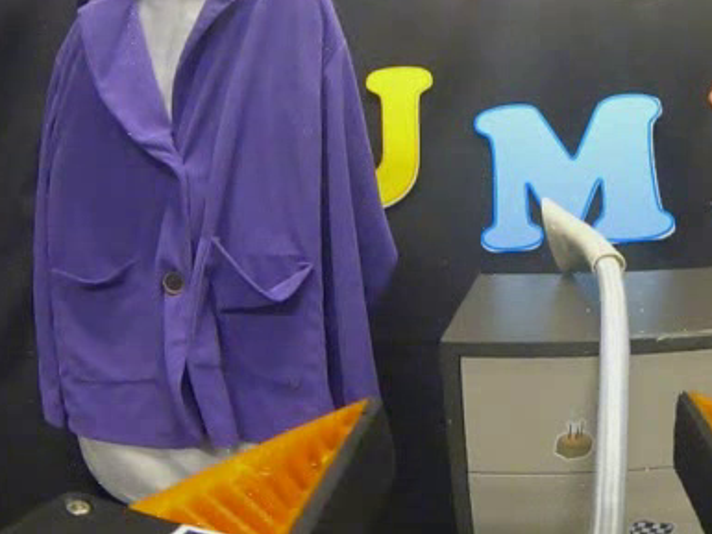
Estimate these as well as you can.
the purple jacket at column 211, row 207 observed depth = 0.562 m
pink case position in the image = no pink case visible
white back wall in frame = no
